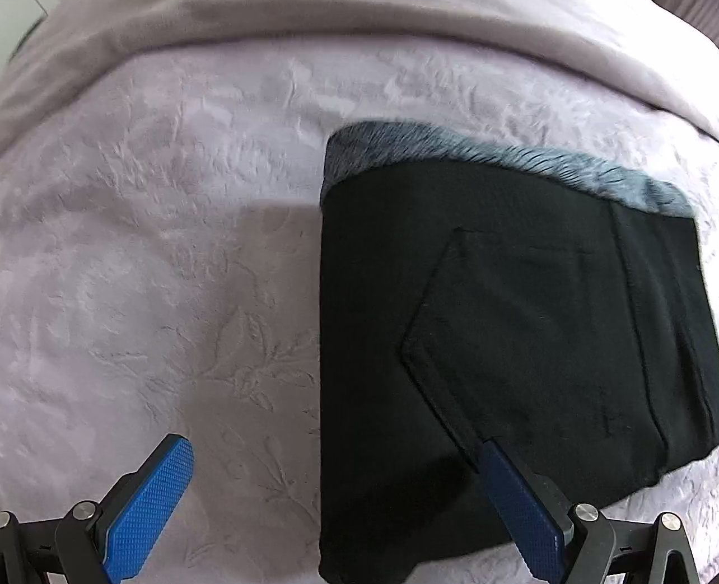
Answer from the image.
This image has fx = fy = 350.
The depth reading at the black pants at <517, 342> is 14 centimeters.
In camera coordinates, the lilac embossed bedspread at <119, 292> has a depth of 20 centimeters.
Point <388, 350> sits 14 centimeters from the camera.
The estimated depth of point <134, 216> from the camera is 23 centimeters.
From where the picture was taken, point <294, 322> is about 20 centimeters away.
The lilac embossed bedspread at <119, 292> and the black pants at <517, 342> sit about 25 centimeters from each other.
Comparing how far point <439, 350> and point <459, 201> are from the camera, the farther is point <459, 201>.
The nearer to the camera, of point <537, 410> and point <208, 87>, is point <537, 410>.
